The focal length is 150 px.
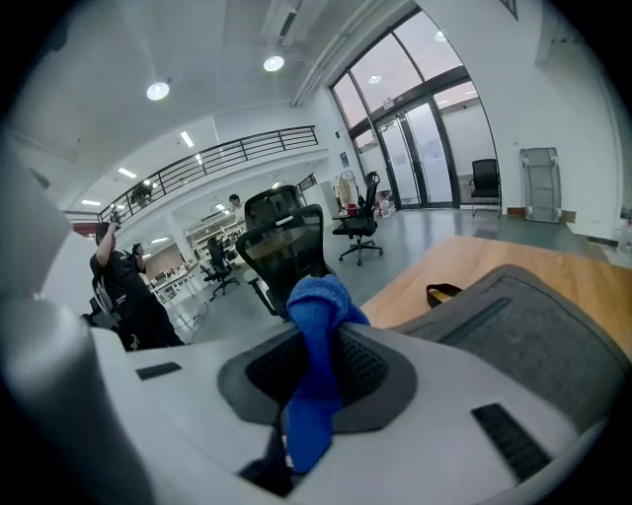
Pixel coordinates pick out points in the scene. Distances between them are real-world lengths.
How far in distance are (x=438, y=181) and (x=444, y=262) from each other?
11.929 feet

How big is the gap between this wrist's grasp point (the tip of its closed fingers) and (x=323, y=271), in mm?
939

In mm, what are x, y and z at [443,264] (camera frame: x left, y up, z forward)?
(-374, -51, 359)

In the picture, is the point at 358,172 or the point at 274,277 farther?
the point at 358,172

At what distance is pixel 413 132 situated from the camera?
8.448 feet

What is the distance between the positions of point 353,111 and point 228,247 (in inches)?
220.19

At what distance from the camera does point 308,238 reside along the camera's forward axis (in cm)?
89.5

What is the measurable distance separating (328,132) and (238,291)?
5.455m

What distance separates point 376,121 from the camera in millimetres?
3151

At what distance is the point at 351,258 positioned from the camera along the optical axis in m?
2.346

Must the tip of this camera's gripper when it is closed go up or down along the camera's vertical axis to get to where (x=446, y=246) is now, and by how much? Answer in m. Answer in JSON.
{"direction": "up", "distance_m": 0.057}

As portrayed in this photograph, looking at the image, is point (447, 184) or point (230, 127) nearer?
point (447, 184)

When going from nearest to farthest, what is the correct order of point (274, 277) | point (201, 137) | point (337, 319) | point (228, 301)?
1. point (337, 319)
2. point (274, 277)
3. point (228, 301)
4. point (201, 137)

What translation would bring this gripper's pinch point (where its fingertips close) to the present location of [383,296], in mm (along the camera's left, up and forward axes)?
(-185, -76, 257)

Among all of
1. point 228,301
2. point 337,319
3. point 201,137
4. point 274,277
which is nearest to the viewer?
point 337,319

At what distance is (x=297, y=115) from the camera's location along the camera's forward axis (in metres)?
4.430

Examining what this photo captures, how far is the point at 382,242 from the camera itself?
249.2cm

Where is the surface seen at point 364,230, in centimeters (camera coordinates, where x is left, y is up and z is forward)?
(-64.9, 22.7, 192.9)

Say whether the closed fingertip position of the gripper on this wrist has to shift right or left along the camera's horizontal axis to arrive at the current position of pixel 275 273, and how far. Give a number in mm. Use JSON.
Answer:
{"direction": "left", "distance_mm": 234}

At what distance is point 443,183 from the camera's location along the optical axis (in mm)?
2570

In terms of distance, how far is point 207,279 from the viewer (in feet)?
9.249

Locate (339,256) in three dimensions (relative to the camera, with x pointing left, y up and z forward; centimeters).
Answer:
(-39.9, -16.5, 255.0)

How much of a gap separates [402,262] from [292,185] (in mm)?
1670

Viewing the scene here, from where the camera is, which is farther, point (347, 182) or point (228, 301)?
point (347, 182)

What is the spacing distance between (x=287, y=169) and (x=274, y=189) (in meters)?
4.870

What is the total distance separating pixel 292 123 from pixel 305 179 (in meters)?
2.345

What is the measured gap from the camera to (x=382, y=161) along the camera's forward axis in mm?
3684
